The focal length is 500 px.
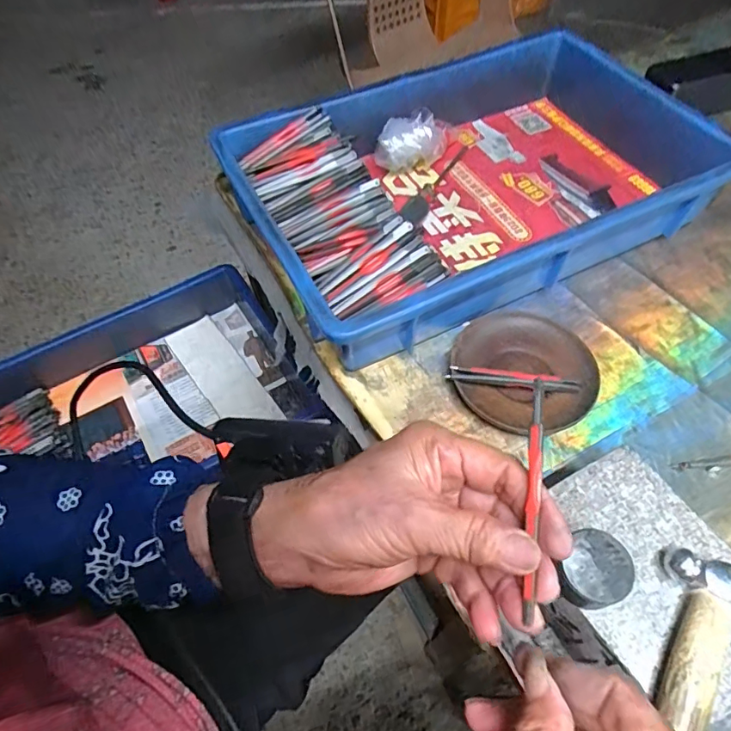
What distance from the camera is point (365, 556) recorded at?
0.201 metres

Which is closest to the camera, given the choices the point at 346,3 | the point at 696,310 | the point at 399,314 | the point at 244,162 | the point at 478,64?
the point at 399,314

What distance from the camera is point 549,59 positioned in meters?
0.591

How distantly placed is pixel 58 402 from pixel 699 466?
731 millimetres

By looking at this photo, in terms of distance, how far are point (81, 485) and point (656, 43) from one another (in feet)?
2.816

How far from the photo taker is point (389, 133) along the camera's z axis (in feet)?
1.741

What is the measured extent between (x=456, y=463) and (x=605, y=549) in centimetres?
10.7

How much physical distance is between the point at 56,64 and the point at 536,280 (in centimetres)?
212.9

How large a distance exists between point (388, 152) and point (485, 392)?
287 millimetres

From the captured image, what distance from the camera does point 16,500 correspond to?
0.255m

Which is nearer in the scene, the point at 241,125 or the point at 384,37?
the point at 241,125

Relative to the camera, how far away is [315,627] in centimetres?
41.9

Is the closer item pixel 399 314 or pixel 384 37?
pixel 399 314

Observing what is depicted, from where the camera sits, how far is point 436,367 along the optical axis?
418 mm

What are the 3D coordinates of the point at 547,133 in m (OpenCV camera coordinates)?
(0.214, -0.271, 0.593)

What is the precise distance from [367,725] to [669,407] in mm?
651

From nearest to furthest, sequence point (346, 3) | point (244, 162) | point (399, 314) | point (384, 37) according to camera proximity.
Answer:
point (399, 314)
point (244, 162)
point (384, 37)
point (346, 3)

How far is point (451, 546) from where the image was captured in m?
0.201

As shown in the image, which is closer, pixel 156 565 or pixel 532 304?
pixel 156 565

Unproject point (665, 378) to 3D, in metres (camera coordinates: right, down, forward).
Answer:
(0.244, 0.011, 0.400)

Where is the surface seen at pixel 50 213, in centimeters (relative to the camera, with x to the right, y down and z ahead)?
(-80.7, -38.6, 131.2)

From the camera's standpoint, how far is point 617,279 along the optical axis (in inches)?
18.62

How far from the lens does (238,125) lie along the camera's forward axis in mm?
475
